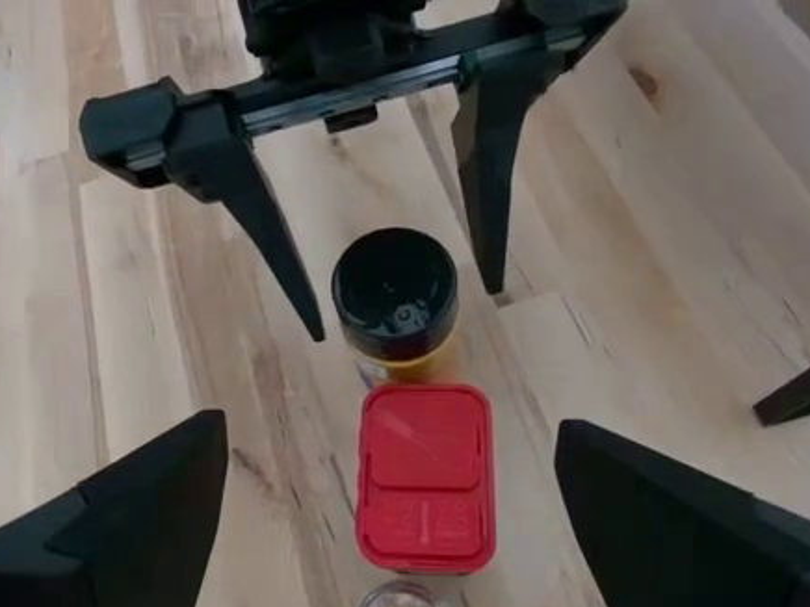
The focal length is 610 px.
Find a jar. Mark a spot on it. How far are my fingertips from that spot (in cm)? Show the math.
Where the fingertips would meet: at (397, 442), depth ≈ 10.9 cm
Jar: at (391, 296), depth ≈ 21.0 cm
Forward = object depth − fingertip depth = 21.0 − 10.9 = 10.1 cm
Right of the fingertips ≈ 0.8 cm
Down from the fingertips ≈ -3.4 cm
Distance = √(forward² + right² + down²) = √(10.1² + 0.8² + (-3.4)²) = 10.7 cm
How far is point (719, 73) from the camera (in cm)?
35.4
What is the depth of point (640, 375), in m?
0.295
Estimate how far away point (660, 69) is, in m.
0.362
